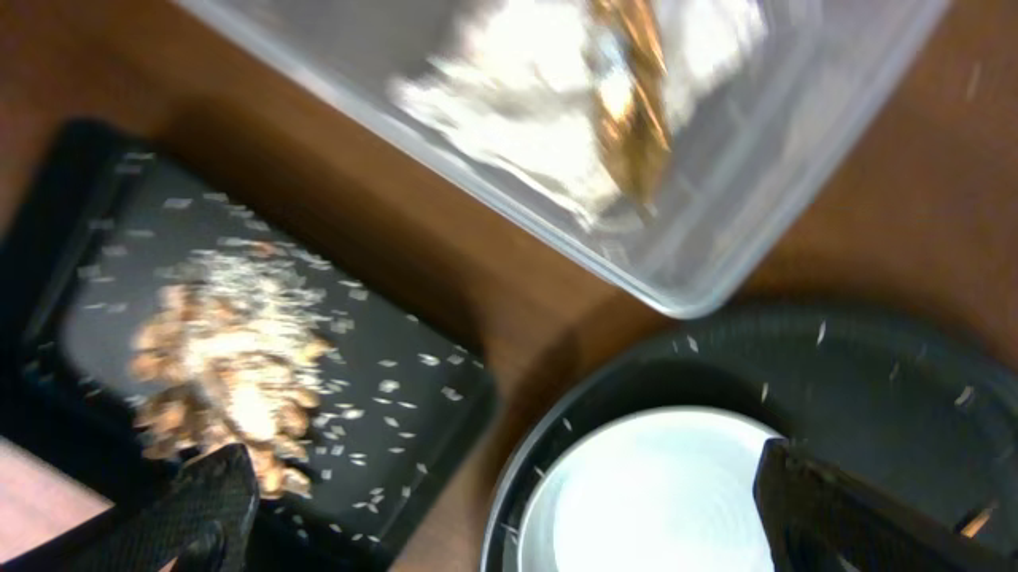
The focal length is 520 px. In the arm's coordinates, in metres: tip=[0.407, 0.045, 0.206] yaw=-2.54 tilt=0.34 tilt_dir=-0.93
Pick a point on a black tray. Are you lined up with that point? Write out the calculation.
Black tray: at (121, 213)
Going straight down, the gripper lands at: (513, 302)
Offset right in the image ~ -0.231 m
Offset up in the image ~ 0.051 m
Image right, in the arm's axes = (cos(yaw), sin(yaw)) = (cos(-2.54), sin(-2.54)) = (-0.824, -0.566)
Image up, in the arm's axes = (-sin(yaw), cos(yaw)) = (0.566, -0.824)
Move = offset right * image right + offset up * image up = -0.231 * (-0.824, -0.566) + 0.051 * (0.566, -0.824) = (0.219, 0.089) m
Goal = tip + move = (0.407, 0.045) + (0.219, 0.089) = (0.626, 0.134) m
Length of the move = sqrt(0.219**2 + 0.089**2) = 0.236 m
Lined up (within 0.02 m)? 0.236 >= 0.02, so no
